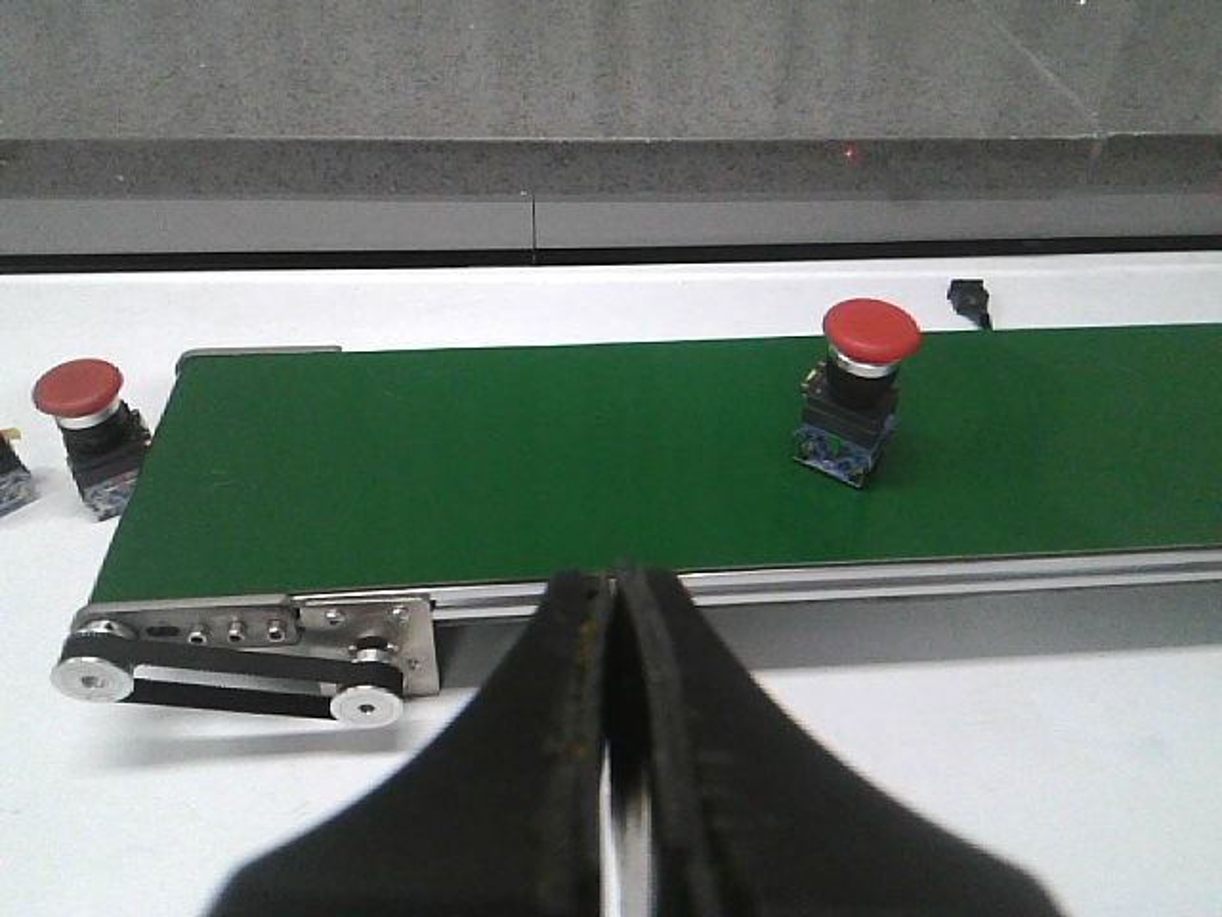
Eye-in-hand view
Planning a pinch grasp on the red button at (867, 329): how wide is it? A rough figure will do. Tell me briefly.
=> Approximately 4 centimeters.
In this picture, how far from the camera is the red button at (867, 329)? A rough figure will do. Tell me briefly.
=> 38 centimeters or so.
